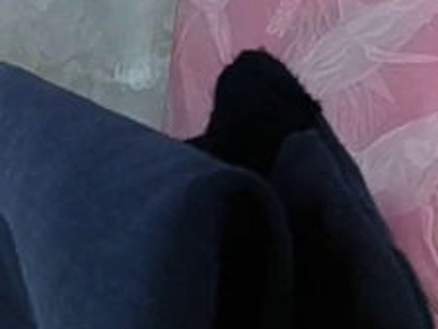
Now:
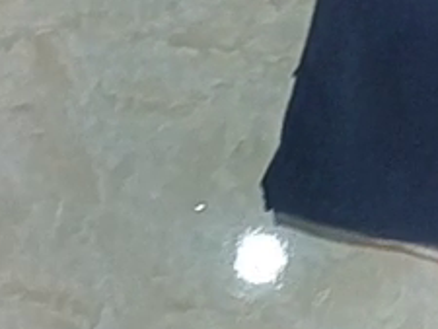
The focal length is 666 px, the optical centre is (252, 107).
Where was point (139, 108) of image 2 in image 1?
out of view
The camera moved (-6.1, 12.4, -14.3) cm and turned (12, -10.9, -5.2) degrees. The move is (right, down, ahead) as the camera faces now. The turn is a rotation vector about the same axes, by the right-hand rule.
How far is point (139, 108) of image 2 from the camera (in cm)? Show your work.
Same point in image 1: out of view, so can't triangulate
Depth by eye ~ 44.3 cm
